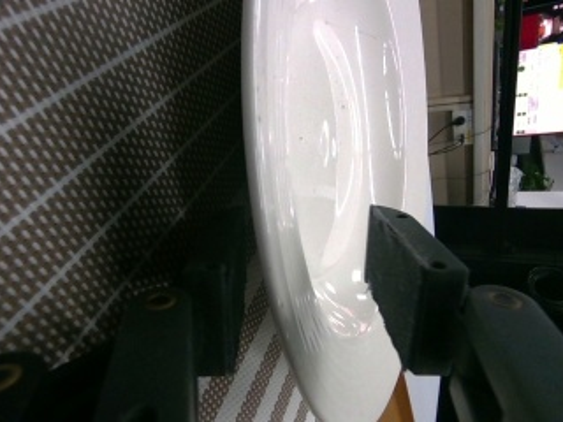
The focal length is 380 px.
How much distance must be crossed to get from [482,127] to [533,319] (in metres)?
1.740

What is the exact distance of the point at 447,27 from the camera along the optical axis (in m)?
1.410

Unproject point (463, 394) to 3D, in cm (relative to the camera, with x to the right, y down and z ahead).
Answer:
(3.2, 3.2, 6.7)

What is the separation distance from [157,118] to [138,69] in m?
0.011

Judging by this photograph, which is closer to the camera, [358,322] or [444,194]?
[358,322]

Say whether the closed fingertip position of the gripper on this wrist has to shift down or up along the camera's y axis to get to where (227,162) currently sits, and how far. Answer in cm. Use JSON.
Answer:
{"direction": "up", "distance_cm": 2.1}

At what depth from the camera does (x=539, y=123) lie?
1742 mm

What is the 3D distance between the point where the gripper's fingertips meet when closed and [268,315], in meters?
0.041

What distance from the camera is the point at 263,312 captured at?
133 mm

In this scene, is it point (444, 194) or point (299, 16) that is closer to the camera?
point (299, 16)

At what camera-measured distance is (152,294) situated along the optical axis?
0.214ft

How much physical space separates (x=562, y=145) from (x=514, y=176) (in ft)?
12.009

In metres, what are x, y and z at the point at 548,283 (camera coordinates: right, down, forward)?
(0.932, 0.256, 1.342)

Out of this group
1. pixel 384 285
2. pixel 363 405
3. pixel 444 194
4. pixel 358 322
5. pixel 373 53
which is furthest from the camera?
pixel 444 194

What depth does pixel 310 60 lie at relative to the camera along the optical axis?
149 millimetres

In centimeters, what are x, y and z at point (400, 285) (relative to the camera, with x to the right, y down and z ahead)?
(2.5, 1.6, 8.2)

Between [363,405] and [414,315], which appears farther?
[363,405]

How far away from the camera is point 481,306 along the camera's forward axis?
0.065 meters

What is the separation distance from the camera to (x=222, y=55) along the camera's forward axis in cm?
10.9

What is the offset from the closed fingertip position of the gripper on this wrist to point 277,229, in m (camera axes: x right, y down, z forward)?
(-0.009, -0.003, -0.046)

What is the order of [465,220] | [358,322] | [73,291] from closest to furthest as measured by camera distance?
1. [73,291]
2. [358,322]
3. [465,220]

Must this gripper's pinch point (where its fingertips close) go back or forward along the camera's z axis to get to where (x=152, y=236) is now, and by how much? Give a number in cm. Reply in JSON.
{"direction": "back", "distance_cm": 2.5}

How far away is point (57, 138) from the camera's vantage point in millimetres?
66

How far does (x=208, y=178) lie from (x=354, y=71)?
115 millimetres

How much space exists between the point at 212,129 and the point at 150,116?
0.89 inches

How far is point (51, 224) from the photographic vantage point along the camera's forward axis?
6.6 cm

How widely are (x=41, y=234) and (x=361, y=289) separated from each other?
14.0cm
